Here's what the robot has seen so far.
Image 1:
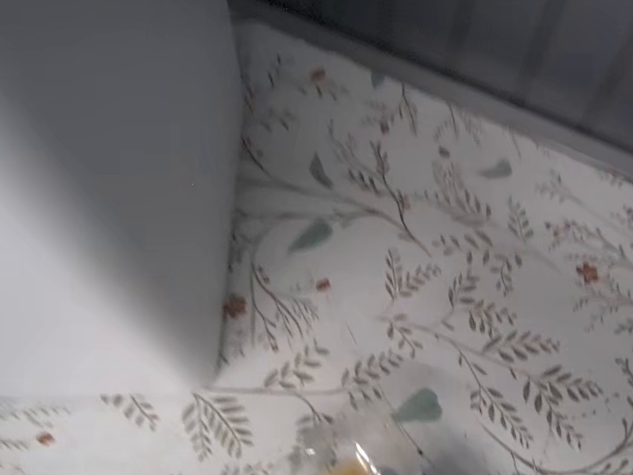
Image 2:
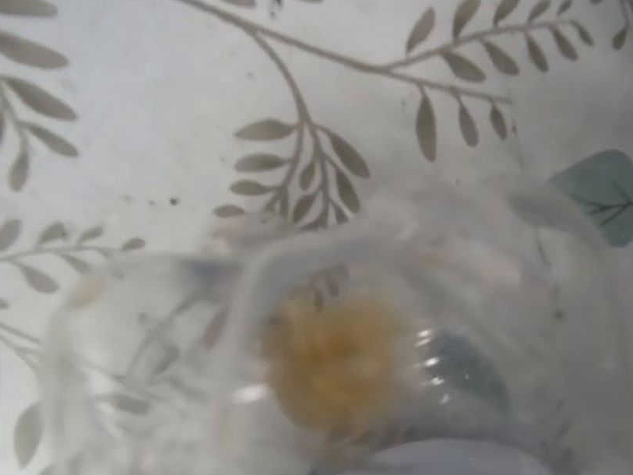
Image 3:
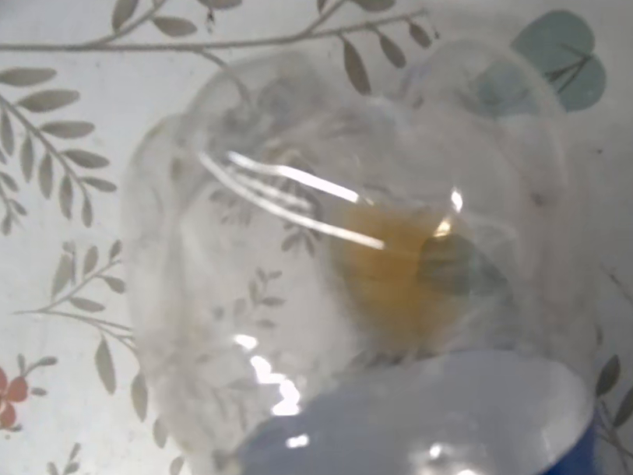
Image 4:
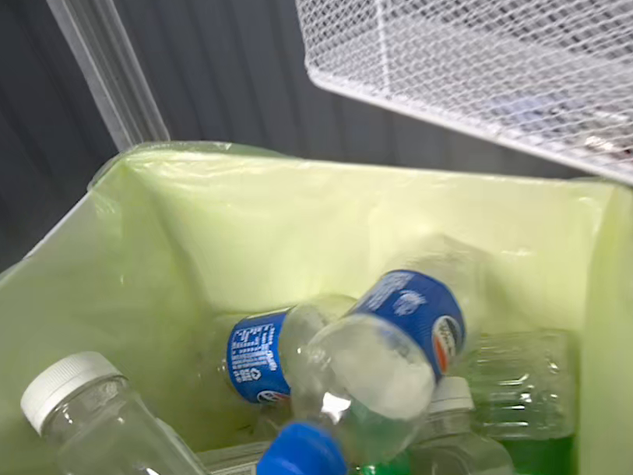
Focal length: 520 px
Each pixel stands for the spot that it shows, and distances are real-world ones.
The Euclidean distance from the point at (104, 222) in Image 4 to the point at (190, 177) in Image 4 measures 1.9 inches.
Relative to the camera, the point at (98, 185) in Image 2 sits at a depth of 3.6 inches.
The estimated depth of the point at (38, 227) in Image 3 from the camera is 5.1 inches.
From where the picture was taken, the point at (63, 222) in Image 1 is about 5.7 inches away.
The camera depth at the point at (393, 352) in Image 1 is 11.7 inches.
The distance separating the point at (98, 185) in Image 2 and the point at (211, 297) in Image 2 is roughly 0.9 inches.
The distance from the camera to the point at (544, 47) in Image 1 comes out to 14.1 inches.
